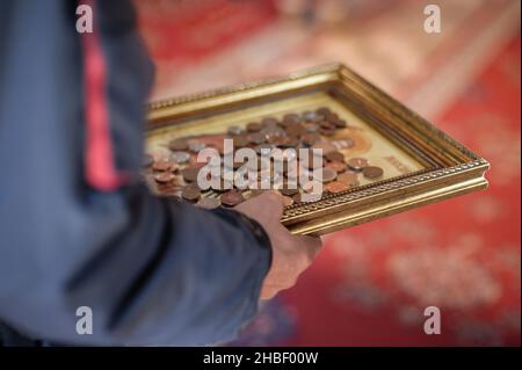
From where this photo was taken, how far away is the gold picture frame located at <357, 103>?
Looks like 1.187 m.
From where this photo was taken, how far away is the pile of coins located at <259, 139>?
Looks like 1.114 m.
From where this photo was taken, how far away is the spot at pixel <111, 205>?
Looks like 0.756 m.
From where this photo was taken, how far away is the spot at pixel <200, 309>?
Looks like 0.843 m.
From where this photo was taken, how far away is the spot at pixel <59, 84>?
Looks like 0.736 m.
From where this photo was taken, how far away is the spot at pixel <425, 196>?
Looks like 1.034 m.
